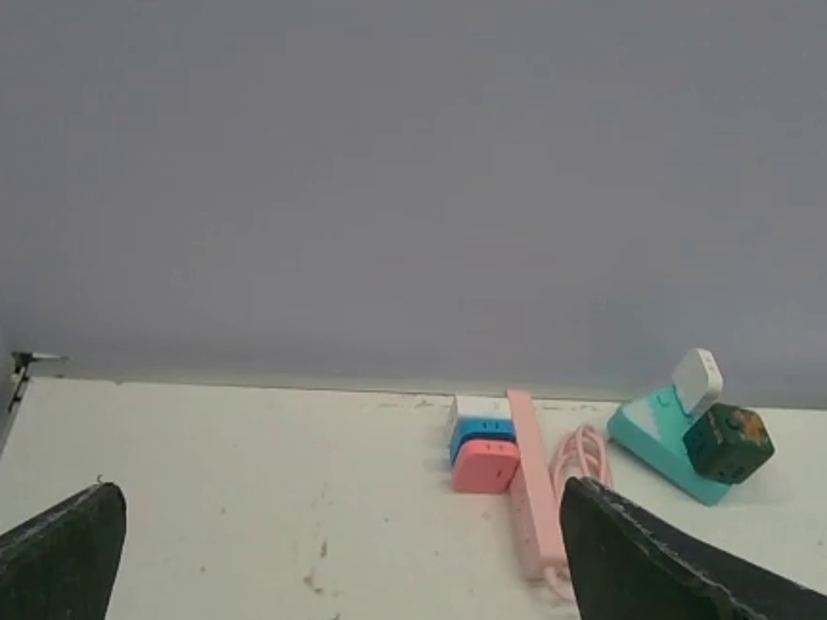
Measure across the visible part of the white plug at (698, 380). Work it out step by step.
Physical span ≈ 5.3 cm
Endpoints: (675, 391), (719, 372)
Span in the image = √((719 − 675)² + (391 − 372)²) = 48 px
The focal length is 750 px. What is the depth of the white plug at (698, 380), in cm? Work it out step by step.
Distance = focal length × physical span ÷ span in the image = 750 × 5.3 ÷ 48 = 82.8 cm
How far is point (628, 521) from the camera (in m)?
0.11
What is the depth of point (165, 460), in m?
0.73
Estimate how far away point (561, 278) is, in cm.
77.0
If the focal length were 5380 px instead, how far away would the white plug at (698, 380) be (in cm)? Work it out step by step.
Distance = focal length × physical span ÷ span in the image = 5380 × 5.3 ÷ 48 = 594.0 cm
